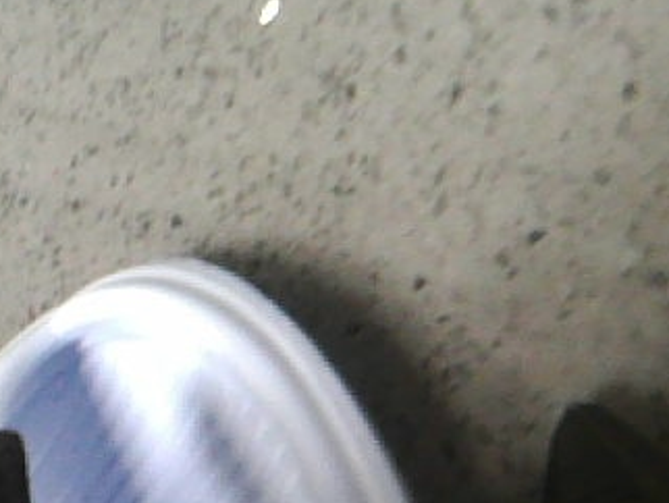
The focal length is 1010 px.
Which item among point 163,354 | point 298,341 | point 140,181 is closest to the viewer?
point 298,341

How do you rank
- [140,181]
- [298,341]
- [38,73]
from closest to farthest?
1. [298,341]
2. [140,181]
3. [38,73]

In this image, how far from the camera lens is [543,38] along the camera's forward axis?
14.4 cm

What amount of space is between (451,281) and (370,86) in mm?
36

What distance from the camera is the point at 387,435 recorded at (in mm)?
152

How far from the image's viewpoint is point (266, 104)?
0.177 meters

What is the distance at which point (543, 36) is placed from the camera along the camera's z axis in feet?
0.471

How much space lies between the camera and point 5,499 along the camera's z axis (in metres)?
0.100

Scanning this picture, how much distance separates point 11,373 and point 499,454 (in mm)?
79

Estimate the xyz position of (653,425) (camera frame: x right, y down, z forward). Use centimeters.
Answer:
(3.9, 2.1, 12.7)

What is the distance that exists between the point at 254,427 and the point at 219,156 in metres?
0.059

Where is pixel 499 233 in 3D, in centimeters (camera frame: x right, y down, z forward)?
(2.3, -0.3, 14.4)

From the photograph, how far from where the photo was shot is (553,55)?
0.142m

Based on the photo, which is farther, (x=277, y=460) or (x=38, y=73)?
(x=38, y=73)

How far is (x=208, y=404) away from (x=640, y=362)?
62 mm

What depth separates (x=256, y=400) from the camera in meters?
0.138

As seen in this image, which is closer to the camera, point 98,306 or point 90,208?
point 98,306

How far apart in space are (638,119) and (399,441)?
0.056 metres

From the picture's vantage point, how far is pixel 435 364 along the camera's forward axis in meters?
0.148

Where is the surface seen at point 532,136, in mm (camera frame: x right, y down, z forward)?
(28, -16, 143)

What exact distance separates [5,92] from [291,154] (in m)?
0.094

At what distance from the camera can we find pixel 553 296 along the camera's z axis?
13.8 cm

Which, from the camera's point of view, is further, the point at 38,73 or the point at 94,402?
the point at 38,73
